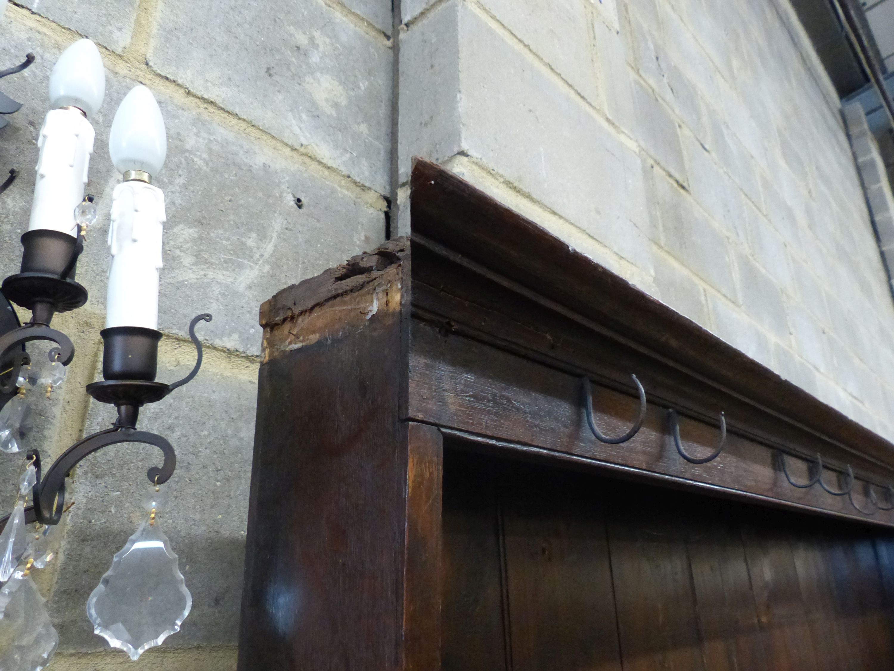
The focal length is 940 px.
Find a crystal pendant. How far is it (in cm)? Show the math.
Pixel: (140, 590)
Edges: (128, 654), (156, 488)
Size in pixels = √((156 - 128)² + (654 - 488)²) = 168 px
Actual size ≈ 9.6 cm
Distance from the camera = focal length × actual size / size in pixels = 940 × 9.6 / 168 = 53.7 cm
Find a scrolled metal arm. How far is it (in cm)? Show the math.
Pixel: (85, 448)
Edges: (33, 495), (165, 439)
Size in pixels = √((165 - 33)² + (495 - 439)²) = 143 px
Actual size ≈ 8.3 cm
Distance from the camera = focal length × actual size / size in pixels = 940 × 8.3 / 143 = 54.6 cm
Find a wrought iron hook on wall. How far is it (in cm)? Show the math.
Pixel: (593, 422)
Edges: (584, 403), (642, 422)
Size in pixels = √((642 - 584)² + (422 - 403)²) = 61 px
Actual size ≈ 4.8 cm
Distance from the camera = focal length × actual size / size in pixels = 940 × 4.8 / 61 = 74.0 cm
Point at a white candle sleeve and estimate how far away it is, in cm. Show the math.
Pixel: (134, 256)
Edges: (130, 326), (138, 181)
Size in pixels = √((138 - 130)² + (326 - 181)²) = 145 px
Actual size ≈ 8.7 cm
Distance from the camera = focal length × actual size / size in pixels = 940 × 8.7 / 145 = 56.4 cm
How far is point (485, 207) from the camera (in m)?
0.592
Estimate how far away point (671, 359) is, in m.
0.841
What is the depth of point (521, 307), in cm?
69.5
